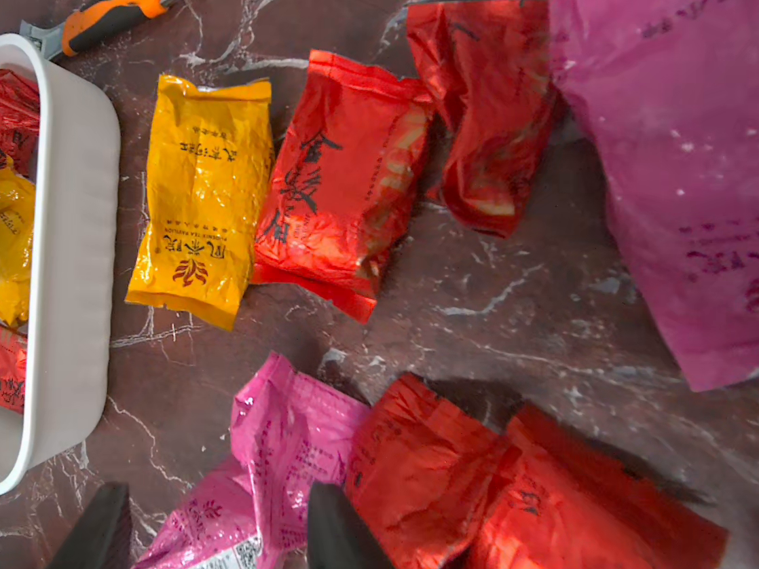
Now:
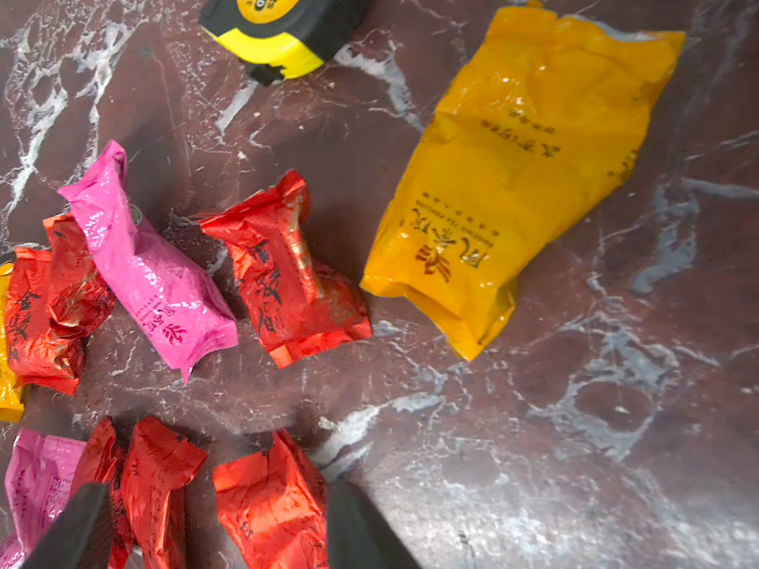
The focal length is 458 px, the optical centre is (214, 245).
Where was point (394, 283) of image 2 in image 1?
out of view
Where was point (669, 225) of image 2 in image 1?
out of view
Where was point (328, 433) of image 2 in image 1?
out of view
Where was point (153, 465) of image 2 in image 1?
[599, 517]
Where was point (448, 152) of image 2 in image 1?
out of view
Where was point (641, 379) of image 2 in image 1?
out of view
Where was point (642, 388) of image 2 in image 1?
out of view
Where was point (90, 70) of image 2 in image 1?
out of view
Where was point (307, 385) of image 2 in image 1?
out of view
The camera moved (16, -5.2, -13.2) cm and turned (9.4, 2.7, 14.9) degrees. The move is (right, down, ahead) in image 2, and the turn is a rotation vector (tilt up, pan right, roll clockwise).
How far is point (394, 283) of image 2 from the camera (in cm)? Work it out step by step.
Same point in image 1: out of view, so can't triangulate
Depth by eye ≈ 18.9 cm
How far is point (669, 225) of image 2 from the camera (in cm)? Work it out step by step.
Same point in image 1: out of view, so can't triangulate
Depth by eye ≈ 16.0 cm
